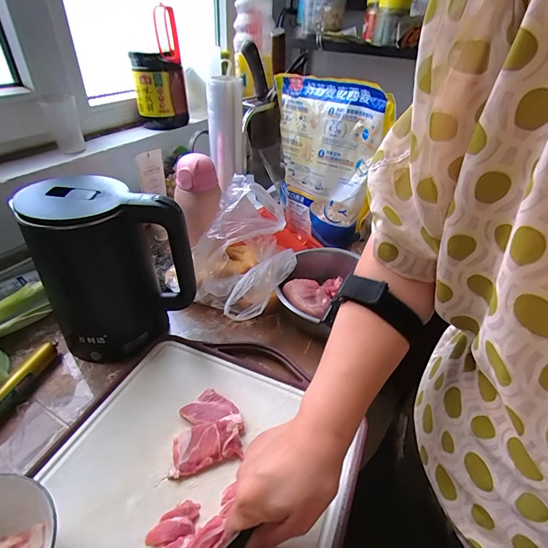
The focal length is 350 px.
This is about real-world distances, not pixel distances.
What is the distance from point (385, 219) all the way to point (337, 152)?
38.4cm

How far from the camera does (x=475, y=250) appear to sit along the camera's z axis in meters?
0.232

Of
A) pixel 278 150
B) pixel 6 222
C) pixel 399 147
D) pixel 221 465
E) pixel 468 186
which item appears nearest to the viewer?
pixel 468 186

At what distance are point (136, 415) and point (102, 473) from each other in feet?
0.214

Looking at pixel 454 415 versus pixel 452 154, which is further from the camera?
pixel 454 415

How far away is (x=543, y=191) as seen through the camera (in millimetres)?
166

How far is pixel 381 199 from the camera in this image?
274 millimetres

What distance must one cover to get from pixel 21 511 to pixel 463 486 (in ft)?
1.224

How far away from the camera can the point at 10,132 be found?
573mm

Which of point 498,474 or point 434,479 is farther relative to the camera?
point 434,479

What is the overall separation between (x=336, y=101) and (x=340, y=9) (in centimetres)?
45.7

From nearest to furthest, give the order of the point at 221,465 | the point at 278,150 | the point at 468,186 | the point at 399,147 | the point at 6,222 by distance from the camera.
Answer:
the point at 468,186, the point at 399,147, the point at 221,465, the point at 6,222, the point at 278,150

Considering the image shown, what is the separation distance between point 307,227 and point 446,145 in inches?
17.88

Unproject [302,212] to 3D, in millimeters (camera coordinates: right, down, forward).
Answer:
(57, -121, 687)

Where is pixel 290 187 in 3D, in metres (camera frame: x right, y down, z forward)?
(0.034, -0.174, 0.696)

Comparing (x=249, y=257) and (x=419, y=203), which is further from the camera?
(x=249, y=257)

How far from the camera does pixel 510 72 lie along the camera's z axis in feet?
0.576

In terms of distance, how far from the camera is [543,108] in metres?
0.173

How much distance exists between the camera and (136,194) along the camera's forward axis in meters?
0.403

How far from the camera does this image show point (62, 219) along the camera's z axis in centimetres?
35.4

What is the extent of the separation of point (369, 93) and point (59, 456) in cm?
62.1

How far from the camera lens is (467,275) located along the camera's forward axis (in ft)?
0.802

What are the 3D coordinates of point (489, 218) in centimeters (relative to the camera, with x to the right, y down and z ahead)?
(13.4, -3.4, 21.6)
